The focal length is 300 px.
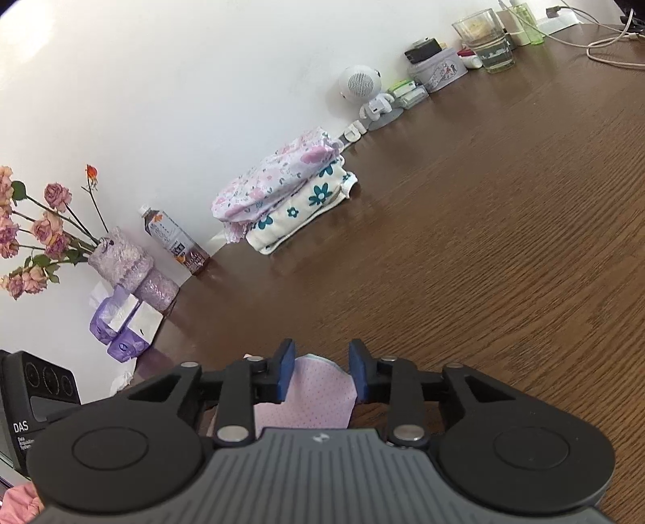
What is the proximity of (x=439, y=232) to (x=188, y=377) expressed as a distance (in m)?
0.197

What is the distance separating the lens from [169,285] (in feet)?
2.315

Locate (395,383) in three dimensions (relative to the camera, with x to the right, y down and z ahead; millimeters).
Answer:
(21, 32, 81)

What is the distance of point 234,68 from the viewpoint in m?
0.502

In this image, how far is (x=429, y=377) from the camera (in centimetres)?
9.0

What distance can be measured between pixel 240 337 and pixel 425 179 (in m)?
0.256

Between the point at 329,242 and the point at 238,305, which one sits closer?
the point at 329,242

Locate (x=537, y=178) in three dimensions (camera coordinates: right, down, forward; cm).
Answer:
(16.1, -7.0, 17.6)

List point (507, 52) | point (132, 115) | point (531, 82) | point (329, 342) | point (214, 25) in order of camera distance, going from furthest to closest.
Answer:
1. point (132, 115)
2. point (214, 25)
3. point (507, 52)
4. point (531, 82)
5. point (329, 342)

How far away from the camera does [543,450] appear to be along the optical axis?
0.040 meters

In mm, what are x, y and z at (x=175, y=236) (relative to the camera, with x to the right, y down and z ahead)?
(-337, -83, 635)

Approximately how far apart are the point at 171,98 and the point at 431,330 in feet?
2.200

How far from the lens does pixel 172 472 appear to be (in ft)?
0.131

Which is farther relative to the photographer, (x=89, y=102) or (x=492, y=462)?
(x=89, y=102)

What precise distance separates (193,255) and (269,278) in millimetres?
377

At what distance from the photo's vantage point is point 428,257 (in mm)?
208

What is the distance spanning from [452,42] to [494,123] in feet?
1.364

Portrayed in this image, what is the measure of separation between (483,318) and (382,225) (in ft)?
0.502

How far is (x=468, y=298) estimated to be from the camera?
0.526 feet

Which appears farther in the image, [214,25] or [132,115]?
[132,115]

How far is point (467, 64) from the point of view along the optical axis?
1.456 ft

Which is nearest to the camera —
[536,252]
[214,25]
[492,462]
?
[492,462]

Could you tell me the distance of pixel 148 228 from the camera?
60.6 centimetres
